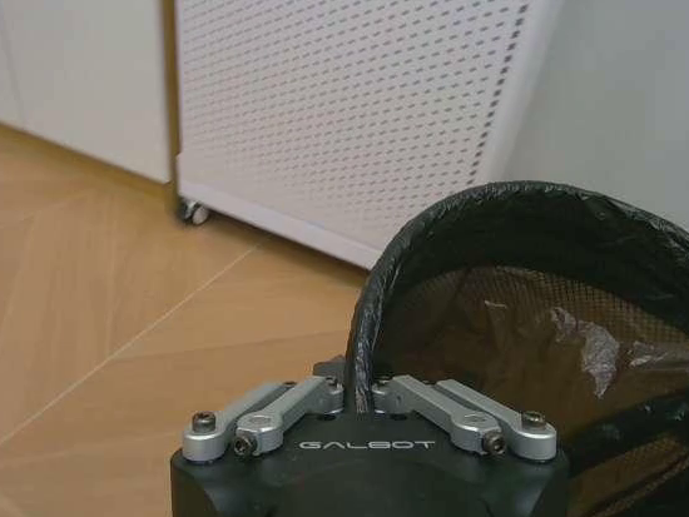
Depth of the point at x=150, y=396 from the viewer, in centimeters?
That's 62.4 cm.
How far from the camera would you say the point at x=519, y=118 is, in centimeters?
Its depth is about 68.3 cm.
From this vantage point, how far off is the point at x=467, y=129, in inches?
I'd estimate 26.1 in.
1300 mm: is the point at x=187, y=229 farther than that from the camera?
No
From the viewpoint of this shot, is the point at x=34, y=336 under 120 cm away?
Yes
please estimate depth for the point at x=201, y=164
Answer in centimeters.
I'd say 89.4 cm.
